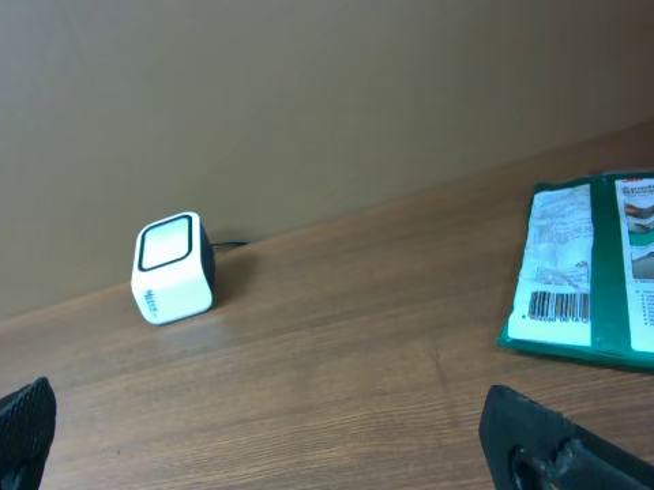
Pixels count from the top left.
1. What's the forward offset of the green packet at column 609, row 305 from the fingertips along the tool axis?
(A) 0.186 m (B) 0.336 m
A
2. Do I correct left or right to get aligned with the green packet at column 609, row 305?
(A) right (B) left
A
